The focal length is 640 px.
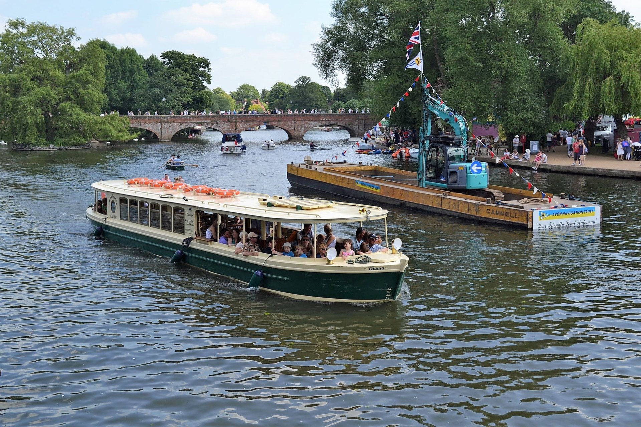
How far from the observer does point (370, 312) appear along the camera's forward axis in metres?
16.2

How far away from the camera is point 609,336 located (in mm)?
14695

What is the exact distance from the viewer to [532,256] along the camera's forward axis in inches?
861

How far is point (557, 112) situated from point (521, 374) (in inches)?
1618

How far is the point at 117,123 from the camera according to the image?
78625mm

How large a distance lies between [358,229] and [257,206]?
132 inches

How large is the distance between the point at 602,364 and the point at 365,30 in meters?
52.4

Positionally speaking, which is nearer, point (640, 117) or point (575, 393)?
point (575, 393)

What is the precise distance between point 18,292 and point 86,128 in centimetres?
5890

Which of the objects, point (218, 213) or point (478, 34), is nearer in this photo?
point (218, 213)

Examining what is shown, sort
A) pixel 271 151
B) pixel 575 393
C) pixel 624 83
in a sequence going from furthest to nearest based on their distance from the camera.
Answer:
1. pixel 271 151
2. pixel 624 83
3. pixel 575 393

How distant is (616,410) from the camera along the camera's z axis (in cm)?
1138

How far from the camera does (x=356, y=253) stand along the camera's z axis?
17078mm

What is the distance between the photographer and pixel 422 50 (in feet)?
195

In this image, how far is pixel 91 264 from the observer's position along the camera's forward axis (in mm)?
21531

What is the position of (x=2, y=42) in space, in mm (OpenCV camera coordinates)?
(-36296, -19471, 72562)

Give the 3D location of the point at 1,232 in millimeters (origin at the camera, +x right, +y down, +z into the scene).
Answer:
(-13744, 797, 27391)

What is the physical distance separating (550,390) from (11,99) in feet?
231

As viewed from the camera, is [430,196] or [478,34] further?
[478,34]

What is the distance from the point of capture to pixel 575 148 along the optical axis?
4388cm

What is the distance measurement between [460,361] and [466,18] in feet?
134

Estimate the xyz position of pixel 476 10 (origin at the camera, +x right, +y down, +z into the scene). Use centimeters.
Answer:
(1190, -1544, 4844)

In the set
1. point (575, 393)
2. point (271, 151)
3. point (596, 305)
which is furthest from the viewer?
point (271, 151)
